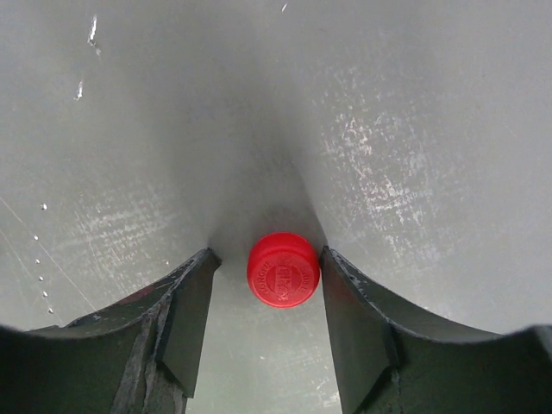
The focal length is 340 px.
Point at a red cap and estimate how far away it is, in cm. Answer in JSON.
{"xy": [282, 266], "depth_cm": 13.9}
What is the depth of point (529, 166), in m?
0.14
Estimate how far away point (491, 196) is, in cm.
14.4
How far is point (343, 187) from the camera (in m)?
0.14
